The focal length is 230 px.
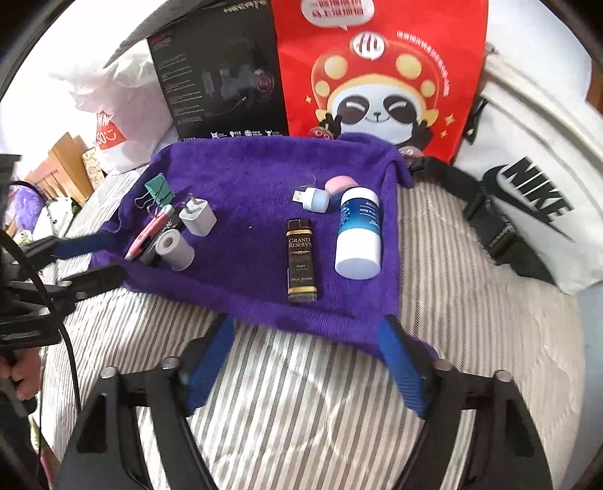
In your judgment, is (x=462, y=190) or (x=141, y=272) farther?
(x=462, y=190)

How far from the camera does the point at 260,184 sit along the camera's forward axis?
0.261 metres

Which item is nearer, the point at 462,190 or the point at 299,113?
the point at 462,190

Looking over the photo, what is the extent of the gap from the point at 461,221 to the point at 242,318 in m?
0.249

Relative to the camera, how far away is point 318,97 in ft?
0.745

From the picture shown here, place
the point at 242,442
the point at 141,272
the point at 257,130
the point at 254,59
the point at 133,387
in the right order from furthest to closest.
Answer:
the point at 257,130
the point at 254,59
the point at 141,272
the point at 242,442
the point at 133,387

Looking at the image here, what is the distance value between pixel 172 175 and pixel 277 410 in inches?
13.01

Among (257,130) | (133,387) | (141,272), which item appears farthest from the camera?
(257,130)

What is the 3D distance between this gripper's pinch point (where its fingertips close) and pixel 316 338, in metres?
0.049

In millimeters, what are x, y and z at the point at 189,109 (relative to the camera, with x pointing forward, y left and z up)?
(280, 188, 234)

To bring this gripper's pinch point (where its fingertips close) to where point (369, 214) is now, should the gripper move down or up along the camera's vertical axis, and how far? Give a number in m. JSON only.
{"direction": "up", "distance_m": 0.070}

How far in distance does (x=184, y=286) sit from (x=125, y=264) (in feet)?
0.279

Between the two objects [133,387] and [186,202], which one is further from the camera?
[186,202]

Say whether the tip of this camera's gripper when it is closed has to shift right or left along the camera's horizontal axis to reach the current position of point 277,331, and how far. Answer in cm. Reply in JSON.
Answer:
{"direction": "left", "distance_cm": 2.4}

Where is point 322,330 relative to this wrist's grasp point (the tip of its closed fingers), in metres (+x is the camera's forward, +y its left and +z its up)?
(0.020, -0.009, -0.013)

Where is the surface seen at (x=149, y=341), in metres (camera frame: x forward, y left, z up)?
(0.172, 0.150, -0.081)

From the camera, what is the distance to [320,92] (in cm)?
22.1

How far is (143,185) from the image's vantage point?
0.836 ft

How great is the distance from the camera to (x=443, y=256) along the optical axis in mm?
201

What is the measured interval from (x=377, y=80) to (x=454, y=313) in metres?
0.247

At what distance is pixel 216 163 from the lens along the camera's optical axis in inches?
11.27

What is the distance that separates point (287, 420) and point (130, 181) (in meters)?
0.444

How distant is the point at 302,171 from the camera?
10.38 inches

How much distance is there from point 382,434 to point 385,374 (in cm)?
4.9

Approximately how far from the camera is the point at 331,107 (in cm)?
23.2

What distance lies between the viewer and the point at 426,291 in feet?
0.602

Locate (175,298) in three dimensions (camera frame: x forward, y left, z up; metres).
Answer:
(0.186, 0.121, -0.039)
